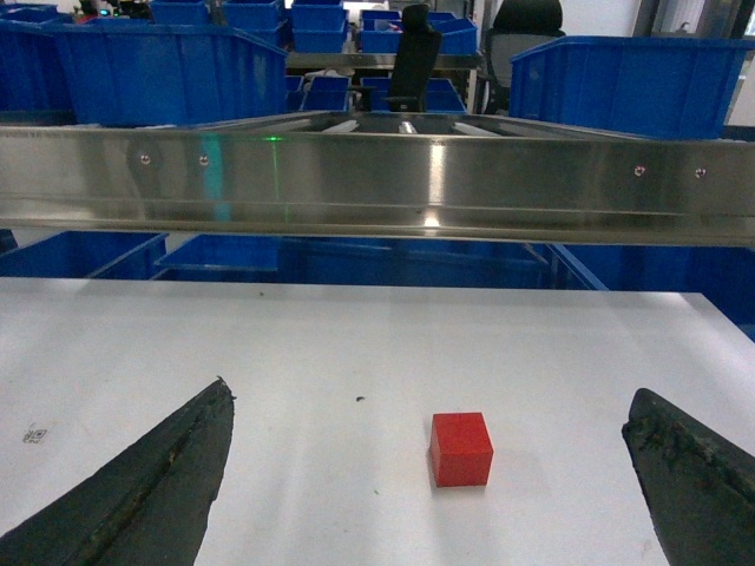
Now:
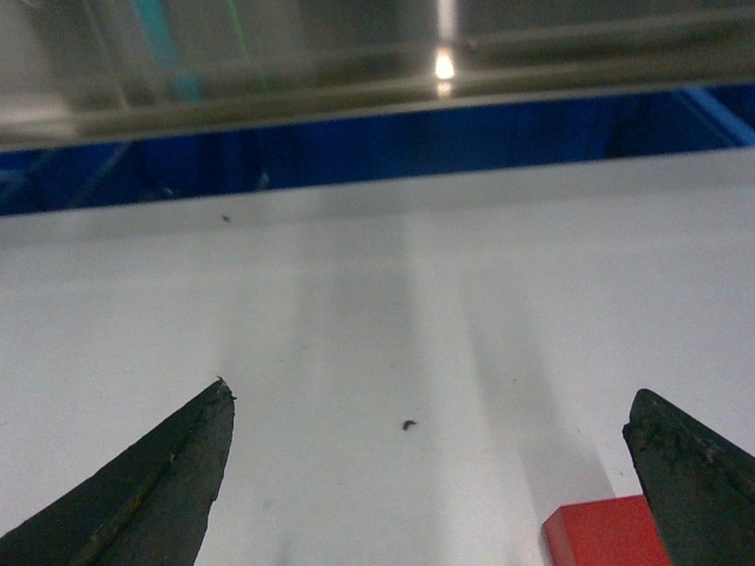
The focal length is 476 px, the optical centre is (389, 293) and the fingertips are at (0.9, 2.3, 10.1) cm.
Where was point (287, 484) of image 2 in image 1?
[283, 419]
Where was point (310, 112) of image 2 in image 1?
[320, 233]
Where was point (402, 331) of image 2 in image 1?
[364, 357]
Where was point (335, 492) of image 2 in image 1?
[312, 424]
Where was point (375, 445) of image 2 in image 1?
[338, 406]
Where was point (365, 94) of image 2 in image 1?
[362, 229]
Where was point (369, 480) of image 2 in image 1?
[332, 421]
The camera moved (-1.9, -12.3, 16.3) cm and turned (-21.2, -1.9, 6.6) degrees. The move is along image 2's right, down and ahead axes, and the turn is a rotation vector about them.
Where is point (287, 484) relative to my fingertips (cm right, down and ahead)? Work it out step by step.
In image 1: (283, 419)
Lens distortion: small
Corrected for the turn = (283, 419) rotated by (21.2, 1.9, -6.6) degrees = (307, 250)
Shift in y = 250 - 484 = -234 px
Pixels from centre = 250 - 293 = -43 px
Depth = (focal length * move down - pixels from centre * move ahead) / shift = (476 * (-12.3) - (-43) * 16.3) / (-234) = (-5854.8 - (-700.9)) / (-234) = -5153.9 / (-234) = 22.0 cm
Right of the camera = (x - centre x) * depth / focal length = (287 - 389) * 22.0 / 476 = -4.7 cm
Down from the camera = (y - centre y) * depth / focal length = (484 - 293) * 22.0 / 476 = 8.8 cm
From the fingertips = (right, down, depth) - fingertips = (-4.7, 8.8, 22.0) - (0.9, 2.3, 10.1) = (-5.6, 6.5, 11.9) cm
Between the fingers? no
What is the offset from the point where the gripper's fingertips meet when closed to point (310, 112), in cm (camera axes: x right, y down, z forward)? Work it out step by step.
In image 1: (320, 233)
Lens distortion: small
Corrected for the turn = (320, 233) rotated by (21.2, 1.9, -6.6) degrees = (310, 46)
Shift in y = 46 - 112 = -66 px
Pixels from centre = 46 - 293 = -247 px
Depth = (focal length * move down - pixels from centre * move ahead) / shift = (476 * (-12.3) - (-247) * 16.3) / (-66) = (-5854.8 - (-4026.1)) / (-66) = -1828.7 / (-66) = 27.7 cm
Right of the camera = (x - centre x) * depth / focal length = (310 - 389) * 27.7 / 476 = -4.6 cm
Down from the camera = (y - centre y) * depth / focal length = (112 - 293) * 27.7 / 476 = -10.5 cm
From the fingertips = (right, down, depth) - fingertips = (-4.6, -10.5, 27.7) - (0.9, 2.3, 10.1) = (-5.5, -12.8, 17.6) cm
Between the fingers? no
